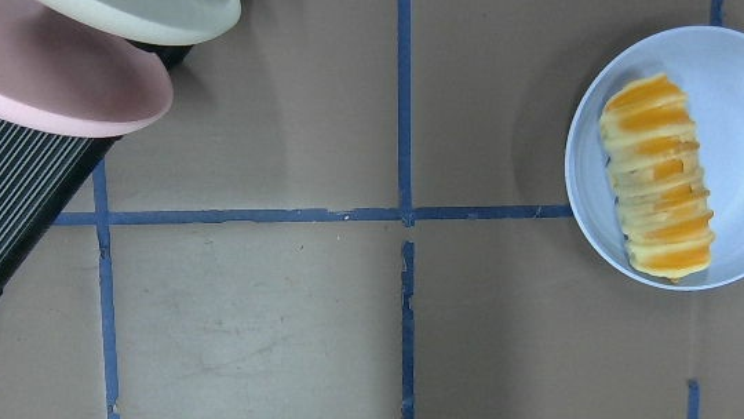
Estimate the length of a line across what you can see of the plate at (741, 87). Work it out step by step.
True size ~ 20.0 cm
Edges: (681, 28), (681, 290)
Apparent size = 290 - 28 = 262 px
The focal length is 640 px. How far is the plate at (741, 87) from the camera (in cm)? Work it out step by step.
Depth = focal length * true size / apparent size = 640 * 20.0 / 262 = 48.9 cm
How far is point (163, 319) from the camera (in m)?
0.51
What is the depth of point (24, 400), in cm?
51.8
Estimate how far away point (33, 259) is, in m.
0.50
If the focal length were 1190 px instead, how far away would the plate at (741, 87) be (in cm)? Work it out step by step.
Depth = focal length * true size / apparent size = 1190 * 20.0 / 262 = 90.8 cm
